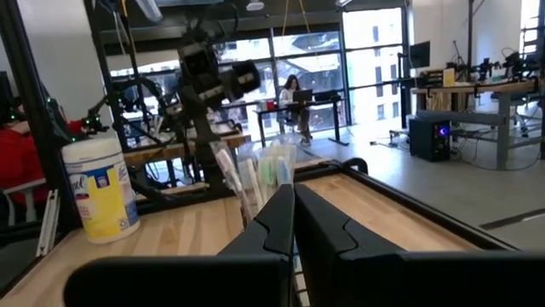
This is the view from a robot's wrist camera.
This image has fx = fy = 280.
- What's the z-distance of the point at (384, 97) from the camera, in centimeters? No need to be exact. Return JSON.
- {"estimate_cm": 503}
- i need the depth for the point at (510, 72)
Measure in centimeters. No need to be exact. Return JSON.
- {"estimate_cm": 275}
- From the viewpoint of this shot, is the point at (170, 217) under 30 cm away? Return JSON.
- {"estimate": false}
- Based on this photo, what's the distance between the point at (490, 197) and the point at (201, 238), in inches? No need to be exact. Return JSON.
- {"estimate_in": 97}
